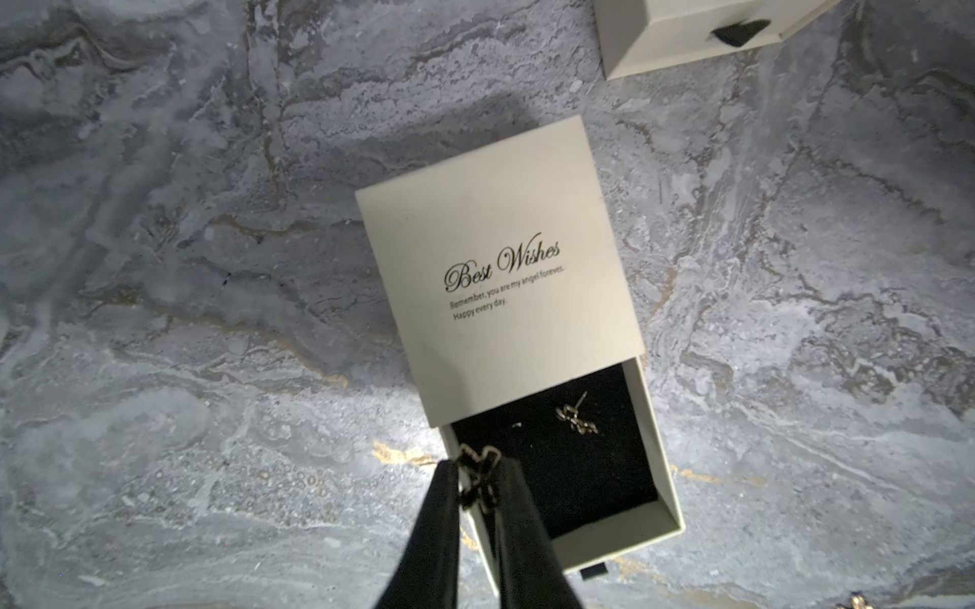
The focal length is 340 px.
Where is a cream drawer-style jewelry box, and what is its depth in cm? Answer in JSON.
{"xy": [489, 229], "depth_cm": 11.3}
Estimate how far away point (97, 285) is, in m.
0.147
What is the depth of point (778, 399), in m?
0.156
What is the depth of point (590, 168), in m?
0.113
